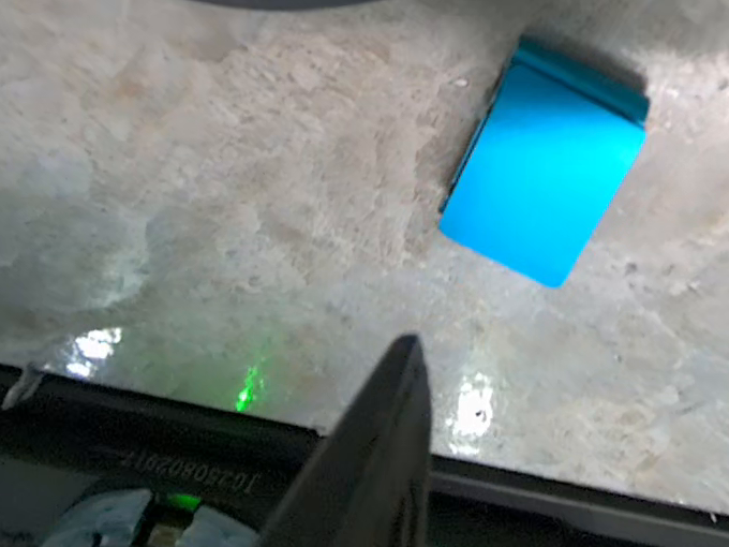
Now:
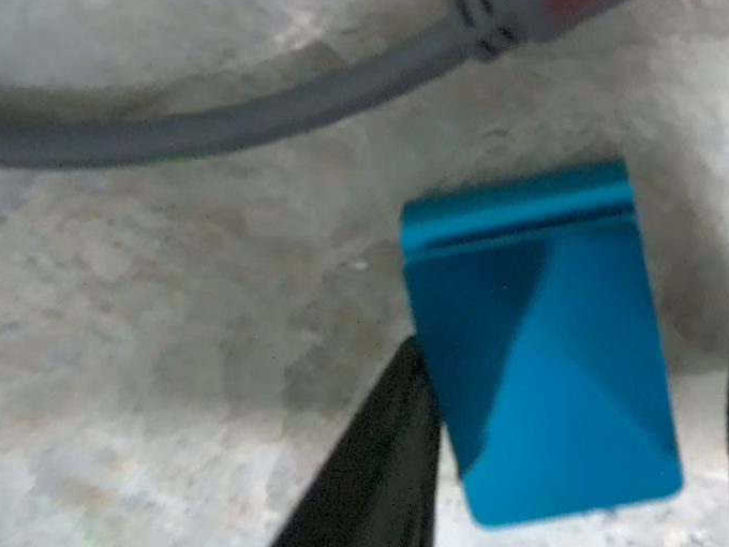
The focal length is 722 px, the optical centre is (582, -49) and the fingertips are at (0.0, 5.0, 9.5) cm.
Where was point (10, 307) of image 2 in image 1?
[248, 106]
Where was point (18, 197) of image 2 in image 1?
[255, 34]
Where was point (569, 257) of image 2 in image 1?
[591, 80]
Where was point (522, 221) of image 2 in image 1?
[563, 55]
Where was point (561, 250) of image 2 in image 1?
[586, 75]
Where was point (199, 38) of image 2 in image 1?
out of view
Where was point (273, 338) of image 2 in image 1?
[408, 131]
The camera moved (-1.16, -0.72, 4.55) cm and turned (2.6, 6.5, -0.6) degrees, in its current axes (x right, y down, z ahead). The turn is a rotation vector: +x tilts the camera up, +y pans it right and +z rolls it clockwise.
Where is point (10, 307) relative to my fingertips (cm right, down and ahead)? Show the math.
Match in image 1: (248, 106)
Lens distortion: small
Corrected for the turn = (248, 106) rotated by (-2.6, -6.5, 0.6) degrees = (136, 147)
Parallax in y = 147 - 307 = -160 px
Pixels from centre = 147 - (-49) = 196 px
Depth = (focal length · move down - pixels from centre · move ahead) / parallax = (722 · (-0.72) - 196 · 4.55) / (-160) = (-519.84 - 891.8) / (-160) = -1411.64 / (-160) = 8.8 cm
Right of the camera ≈ -7.0 cm
Down from the camera ≈ 4.1 cm
From the fingertips = (right, down, depth) - fingertips = (-7.0, 4.1, 8.8) - (0.0, 5.0, 9.5) = (-7.0, -0.9, -0.7) cm
Between the fingers? no
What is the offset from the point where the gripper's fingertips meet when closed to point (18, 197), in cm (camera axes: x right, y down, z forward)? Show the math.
Match in image 1: (255, 34)
Lens distortion: small
Corrected for the turn = (255, 34) rotated by (-2.6, -6.5, 0.6) degrees = (147, 69)
Parallax in x = 147 - 18 = 129 px
Pixels from centre = 147 - 582 = -435 px
Depth = (focal length · move right - pixels from centre · move ahead) / parallax = (722 · (-1.16) - (-435) · 4.55) / 129 = (-837.52 - (-1979.25)) / 129 = 1141.73 / 129 = 8.9 cm
Right of the camera ≈ -6.9 cm
Down from the camera ≈ 2.8 cm
From the fingertips = (right, down, depth) - fingertips = (-6.9, 2.8, 8.9) - (0.0, 5.0, 9.5) = (-6.9, -2.2, -0.6) cm
Between the fingers? no
